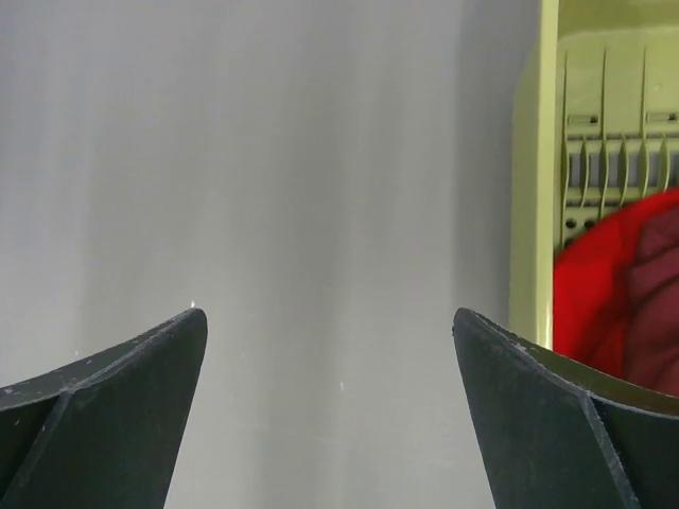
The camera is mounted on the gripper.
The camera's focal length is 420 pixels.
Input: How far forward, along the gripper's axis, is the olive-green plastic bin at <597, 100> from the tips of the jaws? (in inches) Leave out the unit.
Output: 10.4
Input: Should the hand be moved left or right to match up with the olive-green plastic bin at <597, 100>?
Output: right
